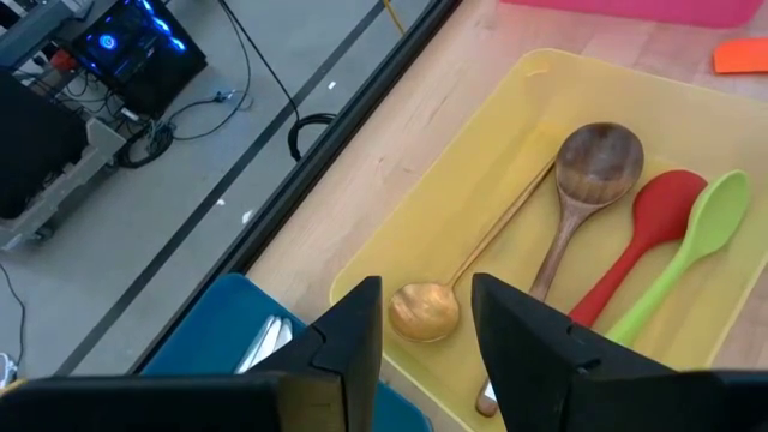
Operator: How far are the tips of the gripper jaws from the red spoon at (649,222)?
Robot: about 0.220 m
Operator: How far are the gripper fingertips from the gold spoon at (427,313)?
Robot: about 0.168 m
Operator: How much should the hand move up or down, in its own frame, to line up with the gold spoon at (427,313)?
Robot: down: 0.098 m
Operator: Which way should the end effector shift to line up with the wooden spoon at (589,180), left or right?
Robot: right
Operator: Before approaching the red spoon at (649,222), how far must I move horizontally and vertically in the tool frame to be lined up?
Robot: right: 0.163 m / down: 0.033 m
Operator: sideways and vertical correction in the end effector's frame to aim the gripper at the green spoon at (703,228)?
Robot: right: 0.192 m / down: 0.033 m
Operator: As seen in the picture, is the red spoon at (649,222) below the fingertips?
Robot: no
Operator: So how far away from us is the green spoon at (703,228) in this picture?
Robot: about 0.246 m
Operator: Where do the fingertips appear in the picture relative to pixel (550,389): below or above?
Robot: above
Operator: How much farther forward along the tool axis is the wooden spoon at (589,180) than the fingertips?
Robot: about 0.179 m
